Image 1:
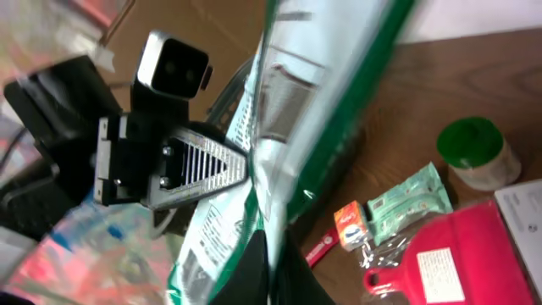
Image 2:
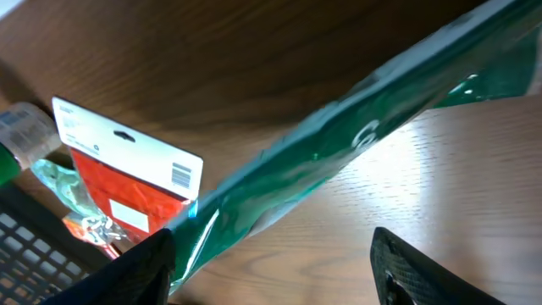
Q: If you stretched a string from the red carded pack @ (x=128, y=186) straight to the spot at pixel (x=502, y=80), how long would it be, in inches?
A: Around 15.0 in.
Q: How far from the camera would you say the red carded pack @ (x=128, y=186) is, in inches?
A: Around 13.8 in.
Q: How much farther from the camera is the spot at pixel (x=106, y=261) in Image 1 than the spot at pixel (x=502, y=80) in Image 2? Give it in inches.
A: 31.9 in.
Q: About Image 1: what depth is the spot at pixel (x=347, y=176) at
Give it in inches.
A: Around 23.6 in.
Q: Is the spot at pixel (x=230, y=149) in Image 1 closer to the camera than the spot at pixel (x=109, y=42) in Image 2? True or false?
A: True.
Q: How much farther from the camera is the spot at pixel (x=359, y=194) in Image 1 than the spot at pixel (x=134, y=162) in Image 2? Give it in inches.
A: 8.6 in.
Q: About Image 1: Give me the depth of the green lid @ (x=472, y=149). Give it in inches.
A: Around 12.9 in.
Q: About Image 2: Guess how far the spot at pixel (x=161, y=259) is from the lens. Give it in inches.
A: Around 3.3 in.
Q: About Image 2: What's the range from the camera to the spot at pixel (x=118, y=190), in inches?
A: Around 14.3 in.
